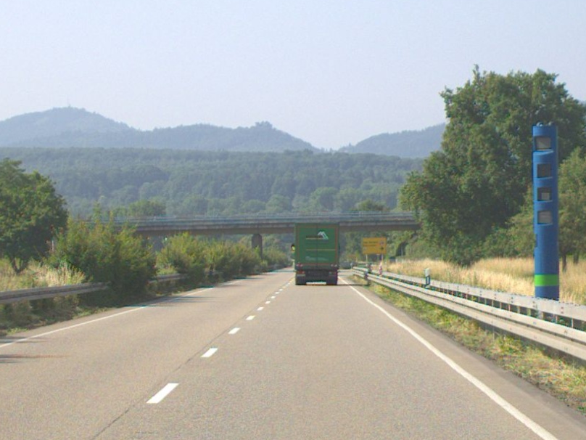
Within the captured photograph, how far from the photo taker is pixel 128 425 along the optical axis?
2234cm

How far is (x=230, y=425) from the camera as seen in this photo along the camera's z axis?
22.4m

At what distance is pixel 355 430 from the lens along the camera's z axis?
21.8 metres

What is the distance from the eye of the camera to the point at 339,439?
20.7 meters

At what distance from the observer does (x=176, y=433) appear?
21317 mm

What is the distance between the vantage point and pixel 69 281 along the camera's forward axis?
2635 inches

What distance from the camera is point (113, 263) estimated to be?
7932cm
